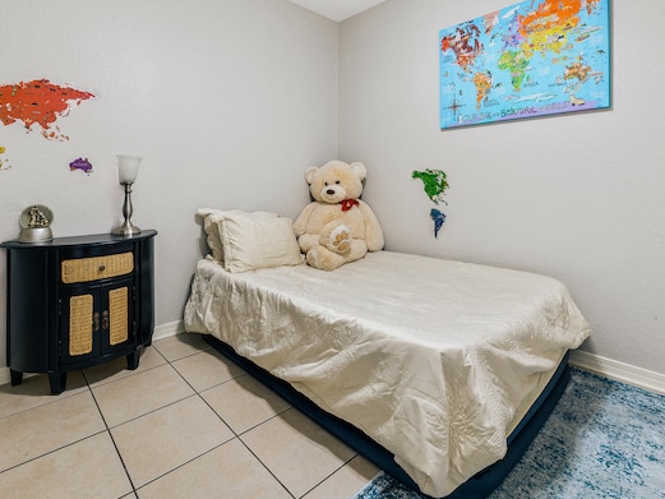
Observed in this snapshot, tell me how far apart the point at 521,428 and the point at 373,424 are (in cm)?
64

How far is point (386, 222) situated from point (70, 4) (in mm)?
2398

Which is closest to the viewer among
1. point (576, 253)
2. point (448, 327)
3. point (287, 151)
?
point (448, 327)

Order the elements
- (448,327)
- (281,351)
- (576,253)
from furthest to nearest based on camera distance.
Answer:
(576,253) → (281,351) → (448,327)

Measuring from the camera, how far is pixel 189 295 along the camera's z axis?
2.53 metres

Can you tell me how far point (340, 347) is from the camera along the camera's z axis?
147 cm

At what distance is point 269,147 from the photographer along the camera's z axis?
111 inches

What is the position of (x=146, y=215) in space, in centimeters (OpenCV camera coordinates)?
(-118, -22, 222)

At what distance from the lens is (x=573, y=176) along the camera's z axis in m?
2.09

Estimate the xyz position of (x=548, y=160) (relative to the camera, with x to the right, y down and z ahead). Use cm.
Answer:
(124, -52, 217)

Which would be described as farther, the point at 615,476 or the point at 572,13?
the point at 572,13

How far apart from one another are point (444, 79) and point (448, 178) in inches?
25.8

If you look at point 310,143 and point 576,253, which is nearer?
point 576,253

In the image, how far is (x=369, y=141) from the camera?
3.02 meters

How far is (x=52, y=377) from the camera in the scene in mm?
1735

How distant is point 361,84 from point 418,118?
66 cm

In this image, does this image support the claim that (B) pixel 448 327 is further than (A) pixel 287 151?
No

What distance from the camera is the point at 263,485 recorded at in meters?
1.27

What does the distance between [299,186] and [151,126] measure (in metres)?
1.22

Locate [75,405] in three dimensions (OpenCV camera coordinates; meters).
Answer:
(-1.25, 0.76, 1.69)

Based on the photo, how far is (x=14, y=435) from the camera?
146 centimetres

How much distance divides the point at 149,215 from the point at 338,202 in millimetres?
1345

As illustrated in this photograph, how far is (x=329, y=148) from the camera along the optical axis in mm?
3257
